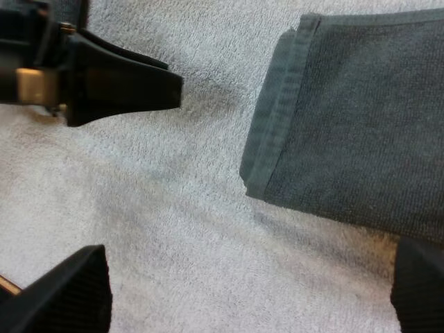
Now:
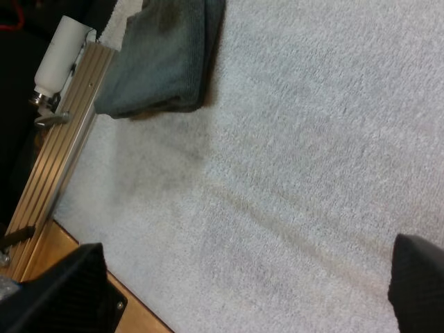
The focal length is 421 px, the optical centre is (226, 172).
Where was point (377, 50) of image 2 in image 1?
[246, 11]
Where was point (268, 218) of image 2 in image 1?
[158, 190]
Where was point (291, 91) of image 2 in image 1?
[168, 58]
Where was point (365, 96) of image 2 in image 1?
[239, 57]
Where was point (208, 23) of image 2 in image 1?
out of view
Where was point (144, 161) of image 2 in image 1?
[19, 147]
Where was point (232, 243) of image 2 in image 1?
[124, 221]
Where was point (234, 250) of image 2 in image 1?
[127, 228]
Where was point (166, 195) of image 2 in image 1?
[48, 181]
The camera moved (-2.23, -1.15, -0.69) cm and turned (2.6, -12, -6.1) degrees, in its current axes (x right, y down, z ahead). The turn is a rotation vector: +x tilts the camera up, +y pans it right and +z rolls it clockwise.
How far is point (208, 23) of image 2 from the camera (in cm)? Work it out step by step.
Same point in image 1: out of view, so can't triangulate
Estimated depth ≈ 47.1 cm
